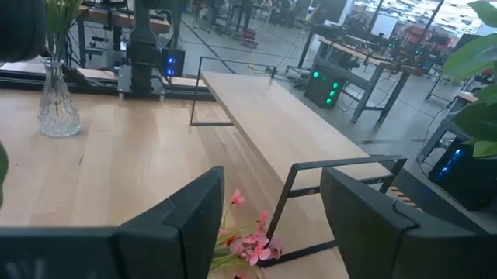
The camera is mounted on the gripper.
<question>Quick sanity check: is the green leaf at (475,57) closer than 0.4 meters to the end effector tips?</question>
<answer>Yep</answer>
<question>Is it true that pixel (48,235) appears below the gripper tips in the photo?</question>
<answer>Yep</answer>
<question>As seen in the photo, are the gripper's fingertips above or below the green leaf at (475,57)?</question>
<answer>Below</answer>
